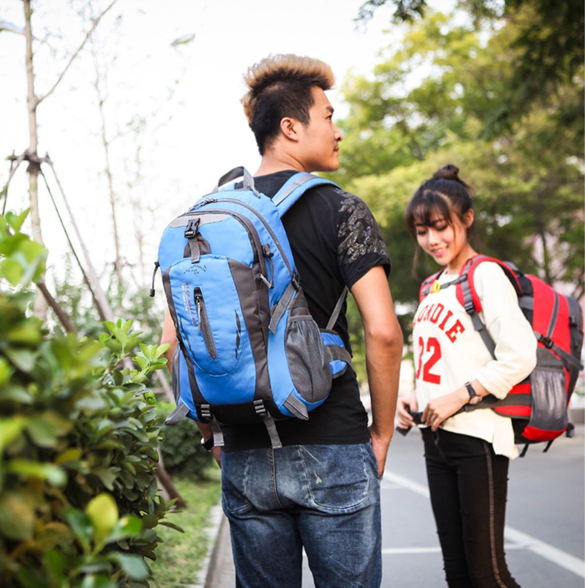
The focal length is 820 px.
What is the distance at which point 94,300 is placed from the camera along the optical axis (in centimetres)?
609

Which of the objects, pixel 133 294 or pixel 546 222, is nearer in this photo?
pixel 133 294

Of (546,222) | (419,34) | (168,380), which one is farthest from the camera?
(419,34)

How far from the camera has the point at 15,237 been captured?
1.28 meters

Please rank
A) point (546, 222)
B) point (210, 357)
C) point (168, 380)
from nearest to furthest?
point (210, 357) < point (168, 380) < point (546, 222)

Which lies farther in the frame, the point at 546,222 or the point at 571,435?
the point at 546,222

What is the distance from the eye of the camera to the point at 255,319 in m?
2.04

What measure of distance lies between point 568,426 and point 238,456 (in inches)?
64.9

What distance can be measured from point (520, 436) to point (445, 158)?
53.2ft

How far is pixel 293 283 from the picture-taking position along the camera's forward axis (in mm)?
2146

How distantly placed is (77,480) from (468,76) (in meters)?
18.7

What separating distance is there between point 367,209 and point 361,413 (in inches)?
22.3

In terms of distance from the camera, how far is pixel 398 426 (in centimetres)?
367

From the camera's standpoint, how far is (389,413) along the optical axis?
2305 mm

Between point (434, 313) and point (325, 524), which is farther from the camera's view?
point (434, 313)

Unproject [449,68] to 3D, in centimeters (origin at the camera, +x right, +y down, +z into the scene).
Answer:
(436, -627, 2266)

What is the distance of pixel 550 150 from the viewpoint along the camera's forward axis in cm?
1351

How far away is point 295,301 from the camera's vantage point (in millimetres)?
2146

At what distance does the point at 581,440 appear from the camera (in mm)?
14695

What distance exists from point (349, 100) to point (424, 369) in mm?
21844

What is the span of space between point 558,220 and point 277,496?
714 inches

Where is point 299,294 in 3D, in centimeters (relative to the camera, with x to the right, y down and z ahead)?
(2, 0, 216)

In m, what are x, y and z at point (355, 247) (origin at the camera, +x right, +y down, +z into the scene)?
(0.17, -0.13, 2.23)
